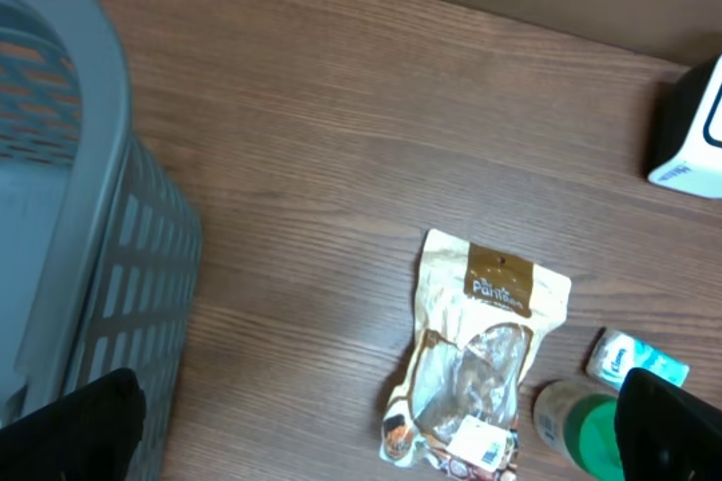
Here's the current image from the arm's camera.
What's the vertical misalignment between the gripper heading and the grey slatted basket at (66,226), seen in the wrist cam, in centimetres? Answer in JSON. Use signs: + is down.
=> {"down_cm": -0.9}
For the TCP to reach the printed barcode at (491,454), what translation is needed in the TCP frame, in centimetres? Answer in JSON. Positive means right and down and forward.
=> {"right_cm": 12.0, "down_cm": 27.0, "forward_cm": 19.3}
Should you shift left or right to be lined up with the grey slatted basket at (66,226)? Answer in JSON.
=> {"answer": "left"}
I need the approach-axis distance from the fingertips to the grey slatted basket at (66,226). [centimetres] Answer in JSON.
=> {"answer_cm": 7.0}
